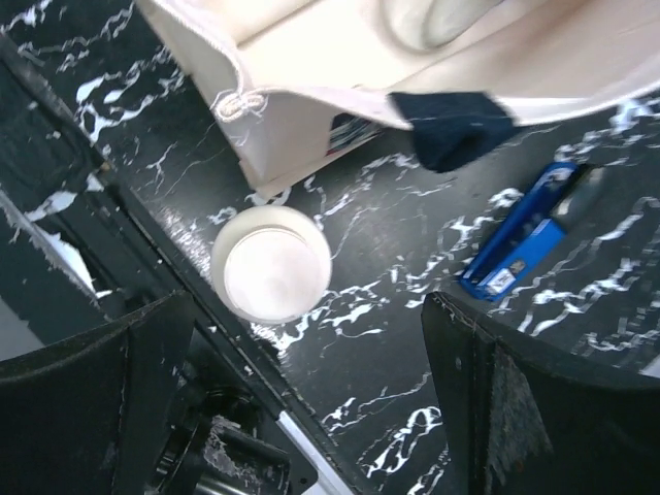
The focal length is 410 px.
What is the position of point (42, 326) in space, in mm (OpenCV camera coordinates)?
(-236, 61, 328)

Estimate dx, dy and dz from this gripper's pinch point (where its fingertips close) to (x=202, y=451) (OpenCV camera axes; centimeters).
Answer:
(-6.5, 9.8, 8.1)

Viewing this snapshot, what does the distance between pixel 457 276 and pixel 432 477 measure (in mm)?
203

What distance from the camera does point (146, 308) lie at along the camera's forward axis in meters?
0.12

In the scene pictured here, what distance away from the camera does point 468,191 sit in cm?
37.2

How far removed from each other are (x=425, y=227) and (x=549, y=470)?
30.8cm

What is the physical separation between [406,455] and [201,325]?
23.3 cm

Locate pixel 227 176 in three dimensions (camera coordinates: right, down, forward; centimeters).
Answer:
(-8.6, -6.2, 33.9)

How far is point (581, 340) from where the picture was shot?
0.41 meters

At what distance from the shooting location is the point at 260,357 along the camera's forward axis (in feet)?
1.19

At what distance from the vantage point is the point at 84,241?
328 mm

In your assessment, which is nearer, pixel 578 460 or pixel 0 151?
pixel 578 460

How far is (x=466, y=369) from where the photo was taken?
4.17 inches

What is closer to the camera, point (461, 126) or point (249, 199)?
point (461, 126)

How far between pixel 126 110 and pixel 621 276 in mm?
486

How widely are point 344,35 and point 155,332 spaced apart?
308 mm

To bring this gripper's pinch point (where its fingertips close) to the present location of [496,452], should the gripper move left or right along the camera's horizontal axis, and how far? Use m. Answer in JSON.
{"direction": "right", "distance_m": 0.045}

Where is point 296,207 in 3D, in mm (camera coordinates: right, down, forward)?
(-29, -37, 350)

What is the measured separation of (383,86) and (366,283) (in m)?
0.17

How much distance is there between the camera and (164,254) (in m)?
0.34

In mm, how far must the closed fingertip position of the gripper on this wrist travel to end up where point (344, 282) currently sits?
216

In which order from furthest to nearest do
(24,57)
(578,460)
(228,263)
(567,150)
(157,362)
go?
(567,150)
(24,57)
(228,263)
(157,362)
(578,460)

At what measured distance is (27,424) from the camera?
63 mm

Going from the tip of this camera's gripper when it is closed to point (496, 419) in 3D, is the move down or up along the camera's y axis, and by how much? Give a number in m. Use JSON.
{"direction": "down", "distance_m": 0.020}

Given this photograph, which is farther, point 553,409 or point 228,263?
point 228,263

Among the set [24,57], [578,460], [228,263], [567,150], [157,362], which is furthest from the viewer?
[567,150]

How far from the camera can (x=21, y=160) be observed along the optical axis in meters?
0.32
